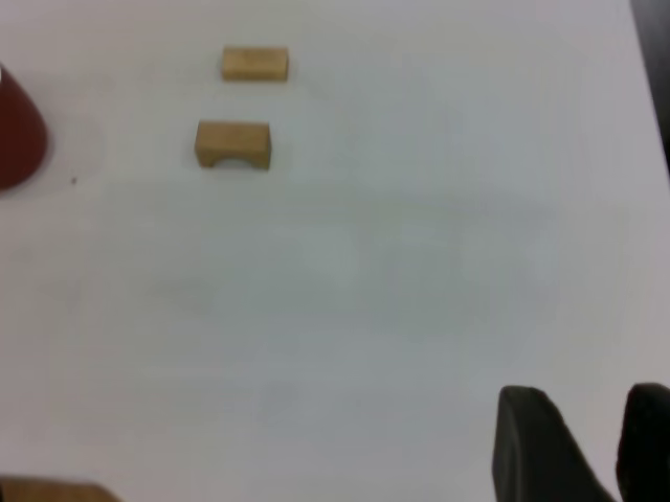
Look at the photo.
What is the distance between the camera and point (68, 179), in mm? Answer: 551
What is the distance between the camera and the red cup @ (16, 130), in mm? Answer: 523
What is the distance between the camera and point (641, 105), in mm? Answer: 612
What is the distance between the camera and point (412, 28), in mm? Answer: 645
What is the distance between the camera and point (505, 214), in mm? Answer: 552
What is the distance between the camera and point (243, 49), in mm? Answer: 607
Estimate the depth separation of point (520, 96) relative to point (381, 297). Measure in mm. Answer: 99
